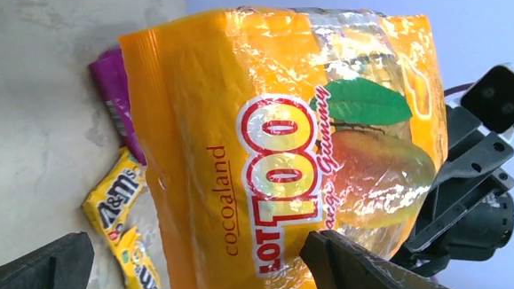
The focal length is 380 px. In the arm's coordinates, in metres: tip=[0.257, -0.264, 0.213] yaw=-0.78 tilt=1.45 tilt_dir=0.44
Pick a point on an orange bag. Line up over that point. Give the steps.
Orange bag: pixel (288, 99)
Spot straight below the gripper: (202, 239)
Gap right in the image ≈ -0.019 m, ignoring height (the point only appears right of the landing spot because of the viewpoint)
Gap up in the image ≈ 0.043 m
Image right, in the arm's axes = (cos(yaw), sin(yaw)) = (cos(-0.78), sin(-0.78)) = (0.711, -0.703)
Image up, in the arm's axes = (-sin(yaw), cos(yaw)) = (0.703, 0.711)
Move = gap right × image right + gap up × image up = -0.019 × (0.711, -0.703) + 0.043 × (0.703, 0.711) = (0.017, 0.044) m
Goal = tip + move = (0.257, -0.264) + (0.017, 0.044) = (0.274, -0.220) m
Distance to move = √(0.017² + 0.044²) = 0.047 m
Lined up before the move (within 0.02 m)? 0.047 ≥ 0.02, so no
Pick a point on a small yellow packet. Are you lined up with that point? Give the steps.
Small yellow packet: pixel (110, 199)
Spot straight below the gripper: (202, 239)
Gap right in the image ≈ 0.198 m, ignoring height (the point only appears left of the landing spot because of the viewpoint)
Gap up in the image ≈ 0.092 m
Image right, in the arm's axes = (cos(yaw), sin(yaw)) = (cos(-0.78), sin(-0.78)) = (0.711, -0.703)
Image up, in the arm's axes = (-sin(yaw), cos(yaw)) = (0.703, 0.711)
Move = gap right × image right + gap up × image up = 0.198 × (0.711, -0.703) + 0.092 × (0.703, 0.711) = (0.205, -0.074) m
Goal = tip + move = (0.257, -0.264) + (0.205, -0.074) = (0.462, -0.338) m
Distance to move = √(0.205² + (-0.074)²) = 0.218 m
Lined up (within 0.02 m)? 0.218 ≥ 0.02, so no
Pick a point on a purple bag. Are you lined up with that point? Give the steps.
Purple bag: pixel (107, 68)
Spot straight below the gripper: (202, 239)
Gap right in the image ≈ 0.148 m, ignoring height (the point only appears left of the landing spot because of the viewpoint)
Gap up in the image ≈ 0.223 m
Image right, in the arm's axes = (cos(yaw), sin(yaw)) = (cos(-0.78), sin(-0.78)) = (0.711, -0.703)
Image up, in the arm's axes = (-sin(yaw), cos(yaw)) = (0.703, 0.711)
Move = gap right × image right + gap up × image up = 0.148 × (0.711, -0.703) + 0.223 × (0.703, 0.711) = (0.262, 0.055) m
Goal = tip + move = (0.257, -0.264) + (0.262, 0.055) = (0.519, -0.209) m
Distance to move = √(0.262² + 0.055²) = 0.268 m
Lined up (within 0.02 m)? 0.268 ≥ 0.02, so no
